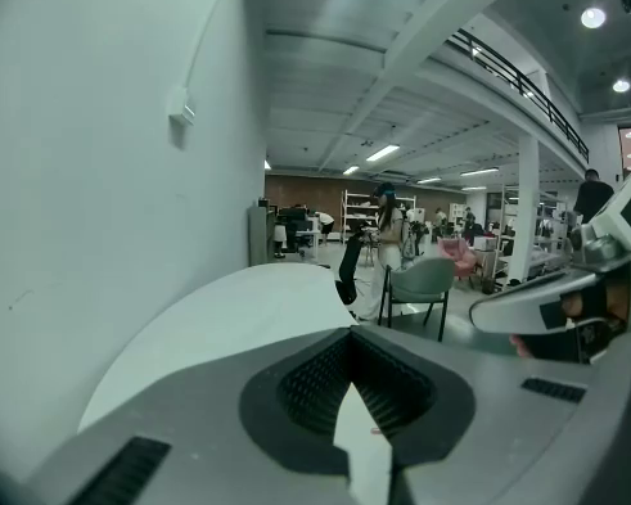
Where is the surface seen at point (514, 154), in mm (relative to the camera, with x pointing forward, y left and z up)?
(2630, -4418, 2125)

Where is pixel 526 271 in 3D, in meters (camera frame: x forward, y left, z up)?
(1.899, -3.091, -0.395)

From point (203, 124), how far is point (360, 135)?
11.537 ft

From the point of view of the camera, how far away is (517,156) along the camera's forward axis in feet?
8.45

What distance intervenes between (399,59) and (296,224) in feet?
10.28

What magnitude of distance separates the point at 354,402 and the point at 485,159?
5.76 metres

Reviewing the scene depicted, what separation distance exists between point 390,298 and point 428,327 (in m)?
0.66

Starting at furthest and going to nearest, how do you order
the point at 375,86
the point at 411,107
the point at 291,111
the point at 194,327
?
the point at 291,111 → the point at 411,107 → the point at 375,86 → the point at 194,327

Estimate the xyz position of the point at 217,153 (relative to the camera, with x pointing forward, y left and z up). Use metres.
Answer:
(0.812, 0.472, 0.449)

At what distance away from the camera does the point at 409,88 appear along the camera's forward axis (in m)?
1.40

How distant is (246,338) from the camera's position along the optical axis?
425 millimetres

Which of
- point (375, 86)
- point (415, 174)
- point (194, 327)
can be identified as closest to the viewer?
point (194, 327)

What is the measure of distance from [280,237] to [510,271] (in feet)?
11.18

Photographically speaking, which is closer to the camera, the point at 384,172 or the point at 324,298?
the point at 324,298

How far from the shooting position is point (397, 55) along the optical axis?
997 millimetres

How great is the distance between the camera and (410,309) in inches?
80.61

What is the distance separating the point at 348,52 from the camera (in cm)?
117.2

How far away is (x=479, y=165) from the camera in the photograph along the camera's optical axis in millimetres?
3516

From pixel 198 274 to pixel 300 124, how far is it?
324.6 centimetres

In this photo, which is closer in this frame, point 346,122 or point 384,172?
point 346,122

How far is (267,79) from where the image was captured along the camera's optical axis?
1.58 m

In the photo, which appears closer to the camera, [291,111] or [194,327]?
[194,327]

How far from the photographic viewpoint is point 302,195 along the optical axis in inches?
182.62
